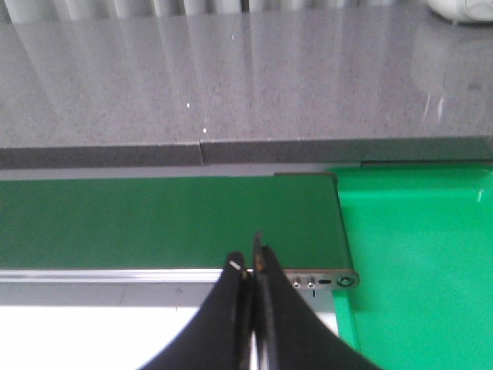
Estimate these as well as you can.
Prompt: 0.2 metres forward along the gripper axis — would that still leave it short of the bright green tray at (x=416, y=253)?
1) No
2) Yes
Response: 2

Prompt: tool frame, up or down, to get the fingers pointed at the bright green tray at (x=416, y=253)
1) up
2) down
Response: 2

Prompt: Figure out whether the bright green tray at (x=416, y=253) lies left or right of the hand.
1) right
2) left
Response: 1

